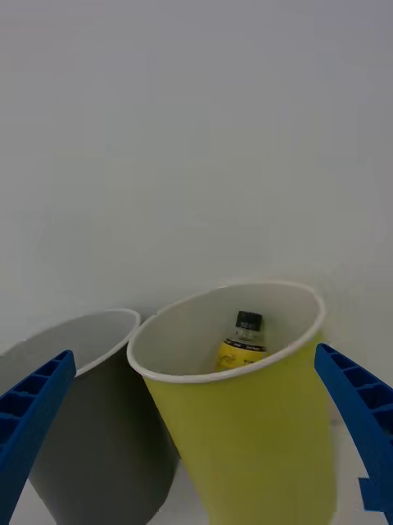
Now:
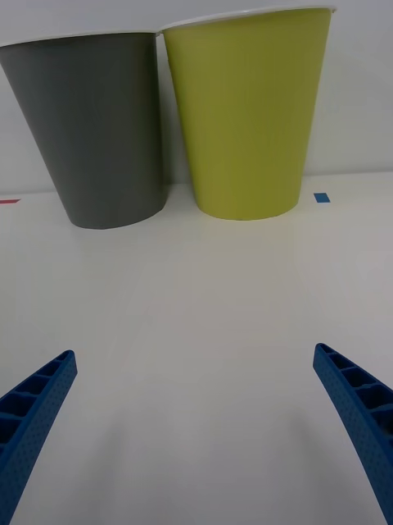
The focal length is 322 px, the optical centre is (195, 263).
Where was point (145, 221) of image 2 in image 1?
out of view
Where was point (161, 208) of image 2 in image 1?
[165, 499]
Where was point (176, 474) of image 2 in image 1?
out of view
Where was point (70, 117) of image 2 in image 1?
[38, 455]
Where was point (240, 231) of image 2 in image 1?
out of view
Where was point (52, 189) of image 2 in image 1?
hidden
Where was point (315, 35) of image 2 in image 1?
[301, 370]
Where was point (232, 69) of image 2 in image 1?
[201, 419]
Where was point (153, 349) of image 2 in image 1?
out of view
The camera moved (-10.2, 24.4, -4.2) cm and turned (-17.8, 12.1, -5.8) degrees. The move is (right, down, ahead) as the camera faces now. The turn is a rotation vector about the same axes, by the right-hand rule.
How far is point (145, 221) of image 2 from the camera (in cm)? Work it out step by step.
In image 1: out of view, so can't triangulate
Estimated depth ≈ 47.4 cm
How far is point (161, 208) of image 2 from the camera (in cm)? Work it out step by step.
In image 1: (165, 499)
Lens distortion: small
Without the rotation = (165, 499) rotated by (17.8, -12.1, 5.8) degrees = (87, 370)
Disparity in y = 370 - 208 = 162 px
Pixels from centre = 370 - 263 = 107 px
Depth = (focal length · move down - pixels from centre · move ahead) / disparity = (322 · 24.4 - 107 · (-4.2)) / 162 = (7856.8 - (-449.4)) / 162 = 8306.2 / 162 = 51.3 cm
